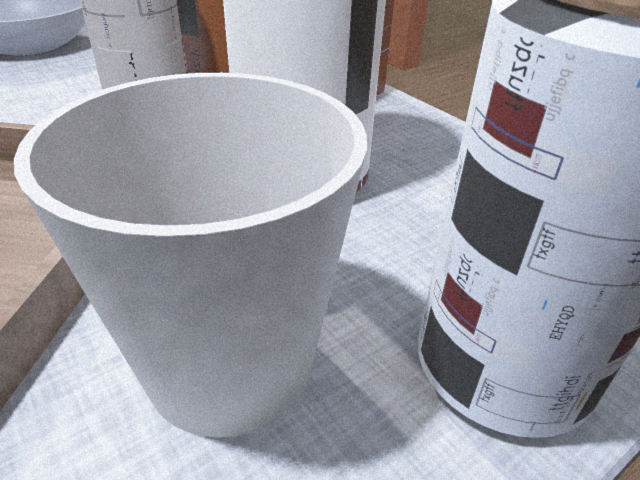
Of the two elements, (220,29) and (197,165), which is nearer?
(197,165)

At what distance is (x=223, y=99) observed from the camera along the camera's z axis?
0.512 feet

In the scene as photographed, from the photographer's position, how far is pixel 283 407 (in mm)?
158

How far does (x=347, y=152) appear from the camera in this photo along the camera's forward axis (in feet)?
0.428

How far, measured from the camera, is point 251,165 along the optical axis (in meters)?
0.166

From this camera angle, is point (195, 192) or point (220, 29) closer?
point (195, 192)

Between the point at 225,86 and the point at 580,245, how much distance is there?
0.107 metres

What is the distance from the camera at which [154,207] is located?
0.163m

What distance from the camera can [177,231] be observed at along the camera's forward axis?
0.092 metres

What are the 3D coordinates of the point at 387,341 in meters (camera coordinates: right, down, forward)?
(0.025, 0.037, 0.187)

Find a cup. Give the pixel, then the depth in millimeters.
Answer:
(210,284), 102 millimeters

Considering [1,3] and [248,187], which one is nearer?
[248,187]

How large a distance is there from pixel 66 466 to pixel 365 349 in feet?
0.330

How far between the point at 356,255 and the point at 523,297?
10.8cm

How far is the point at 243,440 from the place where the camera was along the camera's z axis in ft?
0.507

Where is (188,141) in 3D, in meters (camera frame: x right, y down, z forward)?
(-0.042, -0.031, 0.160)

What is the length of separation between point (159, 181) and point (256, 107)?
39mm

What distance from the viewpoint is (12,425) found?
156 millimetres
